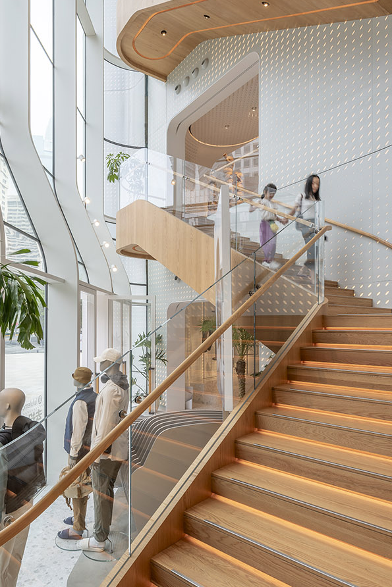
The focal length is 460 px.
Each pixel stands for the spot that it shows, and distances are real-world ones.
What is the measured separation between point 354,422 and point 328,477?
0.51 meters

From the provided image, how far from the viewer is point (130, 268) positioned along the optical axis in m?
13.8

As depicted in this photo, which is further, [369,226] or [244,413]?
[369,226]

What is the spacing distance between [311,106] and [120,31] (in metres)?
4.13

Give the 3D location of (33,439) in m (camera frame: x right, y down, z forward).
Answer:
(-0.80, 0.72, 2.20)

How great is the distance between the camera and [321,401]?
3.27 metres

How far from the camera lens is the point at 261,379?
3577 millimetres

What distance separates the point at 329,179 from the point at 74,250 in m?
4.09

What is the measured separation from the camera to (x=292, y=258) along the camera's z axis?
4224 mm

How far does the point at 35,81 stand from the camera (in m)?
7.64

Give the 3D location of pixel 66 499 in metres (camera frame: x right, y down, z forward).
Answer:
(-0.63, 1.00, 2.14)

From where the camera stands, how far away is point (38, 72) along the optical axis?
7.79m

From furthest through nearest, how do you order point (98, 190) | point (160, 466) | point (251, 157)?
point (98, 190), point (251, 157), point (160, 466)

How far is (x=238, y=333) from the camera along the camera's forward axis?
11.6 feet

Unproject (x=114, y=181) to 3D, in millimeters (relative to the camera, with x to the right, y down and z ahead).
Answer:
(-2203, -2975, 12548)

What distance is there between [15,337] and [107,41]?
11.0m

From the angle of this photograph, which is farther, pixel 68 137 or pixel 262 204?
pixel 68 137

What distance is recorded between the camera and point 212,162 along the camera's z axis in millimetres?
17508

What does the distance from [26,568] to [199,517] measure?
3.17 ft

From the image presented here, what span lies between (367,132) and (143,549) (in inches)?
255

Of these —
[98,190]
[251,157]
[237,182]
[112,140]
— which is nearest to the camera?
[237,182]

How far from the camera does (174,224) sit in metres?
7.50

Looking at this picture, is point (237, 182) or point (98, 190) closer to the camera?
point (237, 182)
